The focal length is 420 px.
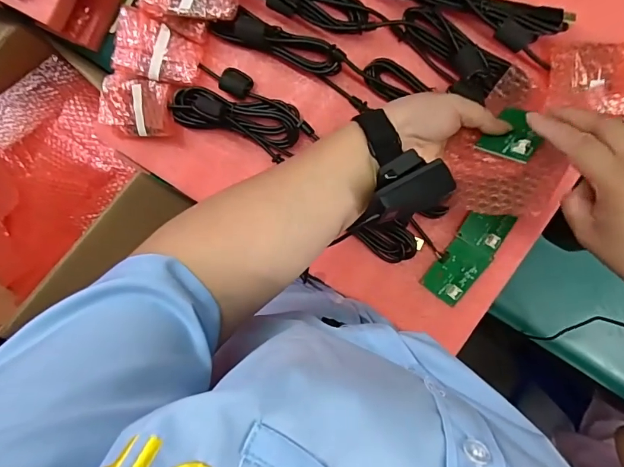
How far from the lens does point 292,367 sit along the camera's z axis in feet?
0.577

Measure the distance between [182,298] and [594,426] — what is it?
909 millimetres

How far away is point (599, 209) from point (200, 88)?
39.1cm

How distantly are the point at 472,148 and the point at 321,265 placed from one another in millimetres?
201

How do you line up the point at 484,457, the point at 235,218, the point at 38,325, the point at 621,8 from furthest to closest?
1. the point at 621,8
2. the point at 235,218
3. the point at 38,325
4. the point at 484,457

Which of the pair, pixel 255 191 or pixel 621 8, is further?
pixel 621 8

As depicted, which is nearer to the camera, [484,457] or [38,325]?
[484,457]

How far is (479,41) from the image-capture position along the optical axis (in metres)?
0.432

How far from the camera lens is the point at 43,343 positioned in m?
0.219

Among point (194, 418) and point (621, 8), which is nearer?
point (194, 418)

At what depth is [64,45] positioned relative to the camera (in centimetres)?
62.8

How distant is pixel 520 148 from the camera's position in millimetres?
347

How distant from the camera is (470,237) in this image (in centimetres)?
43.9

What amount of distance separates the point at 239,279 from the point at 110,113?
31.4 centimetres

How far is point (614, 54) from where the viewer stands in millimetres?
409

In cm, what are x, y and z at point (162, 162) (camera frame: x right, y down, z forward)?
(-17.4, -8.3, 48.5)

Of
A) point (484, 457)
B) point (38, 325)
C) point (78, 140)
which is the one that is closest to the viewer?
point (484, 457)

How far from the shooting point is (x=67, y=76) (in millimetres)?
756

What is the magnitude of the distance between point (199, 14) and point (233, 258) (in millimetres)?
283

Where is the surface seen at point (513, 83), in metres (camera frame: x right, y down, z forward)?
(0.197, -0.146, 0.405)

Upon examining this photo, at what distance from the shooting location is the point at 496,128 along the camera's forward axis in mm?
358

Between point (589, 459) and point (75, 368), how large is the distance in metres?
0.918

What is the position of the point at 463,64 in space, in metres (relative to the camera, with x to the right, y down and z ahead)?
(0.147, -0.164, 0.402)
